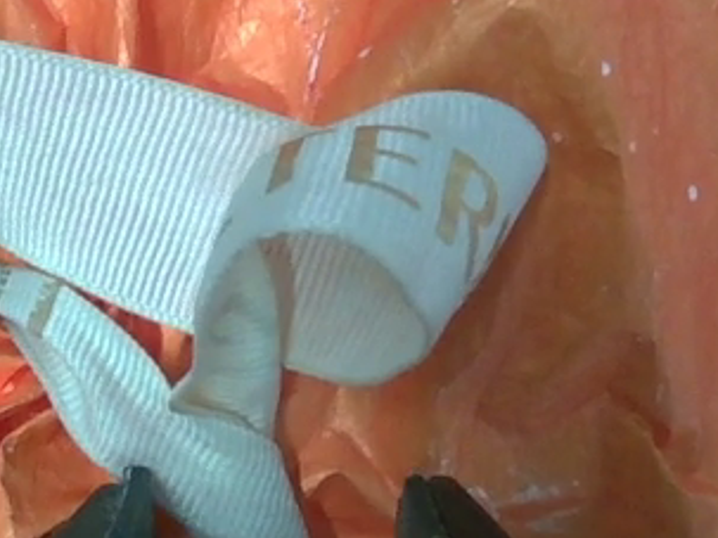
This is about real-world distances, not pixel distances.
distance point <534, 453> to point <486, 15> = 5.1 cm
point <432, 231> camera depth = 9.6 cm
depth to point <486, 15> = 10.6 cm
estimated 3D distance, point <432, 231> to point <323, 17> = 3.3 cm
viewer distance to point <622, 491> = 11.4 cm
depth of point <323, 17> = 11.1 cm
